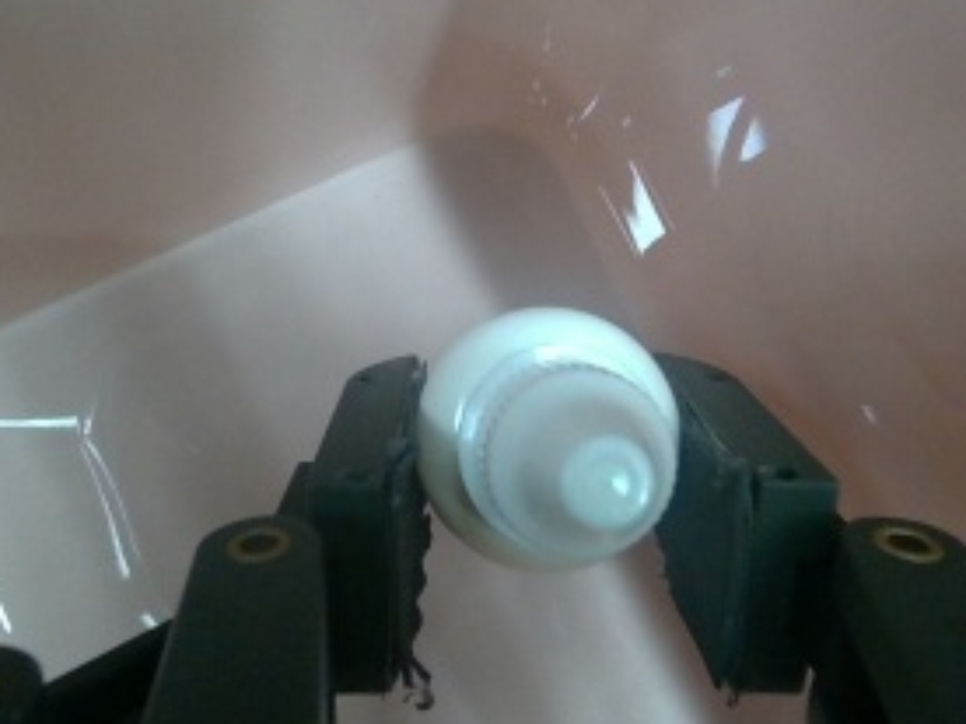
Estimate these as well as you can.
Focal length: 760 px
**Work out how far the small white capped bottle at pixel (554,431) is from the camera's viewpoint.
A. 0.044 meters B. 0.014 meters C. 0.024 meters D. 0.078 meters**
D.

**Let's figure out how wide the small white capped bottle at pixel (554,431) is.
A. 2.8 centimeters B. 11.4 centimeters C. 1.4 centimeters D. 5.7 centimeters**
A.

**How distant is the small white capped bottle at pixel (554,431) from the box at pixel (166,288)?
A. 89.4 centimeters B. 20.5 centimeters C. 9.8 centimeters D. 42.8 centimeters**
C.

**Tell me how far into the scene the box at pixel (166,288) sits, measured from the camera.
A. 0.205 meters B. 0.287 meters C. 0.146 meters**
C.

